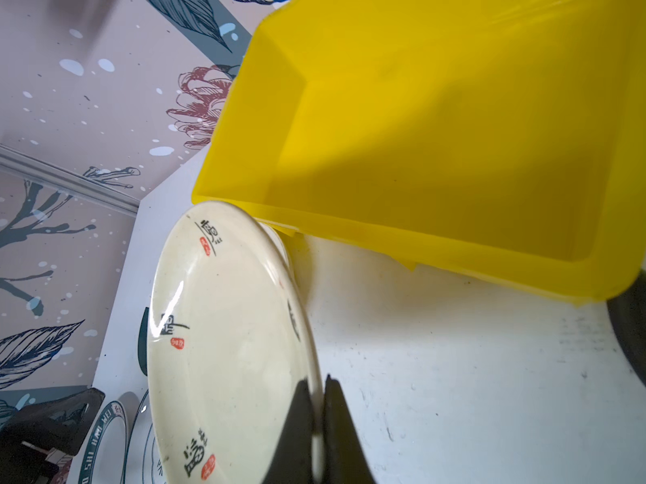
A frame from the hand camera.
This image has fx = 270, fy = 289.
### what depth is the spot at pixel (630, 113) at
around 10.2 centimeters

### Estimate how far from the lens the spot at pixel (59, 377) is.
around 62.6 centimeters

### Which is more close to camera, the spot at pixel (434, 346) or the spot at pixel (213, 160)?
the spot at pixel (434, 346)

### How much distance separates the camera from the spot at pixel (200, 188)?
around 32.6 centimeters

